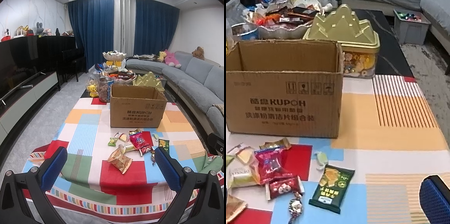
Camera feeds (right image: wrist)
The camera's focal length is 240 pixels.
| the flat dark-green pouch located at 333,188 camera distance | 37 cm. |
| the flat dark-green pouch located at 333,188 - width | 5 cm. |
